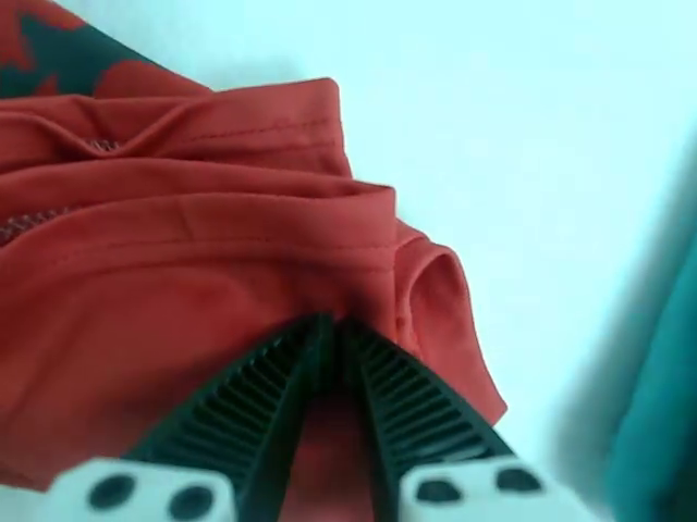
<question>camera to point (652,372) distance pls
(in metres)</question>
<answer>0.138</answer>
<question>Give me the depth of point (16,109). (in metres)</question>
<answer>0.118</answer>
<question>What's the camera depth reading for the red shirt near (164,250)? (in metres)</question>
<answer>0.124</answer>
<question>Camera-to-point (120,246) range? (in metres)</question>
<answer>0.121</answer>
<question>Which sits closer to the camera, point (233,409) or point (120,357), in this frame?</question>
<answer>point (233,409)</answer>
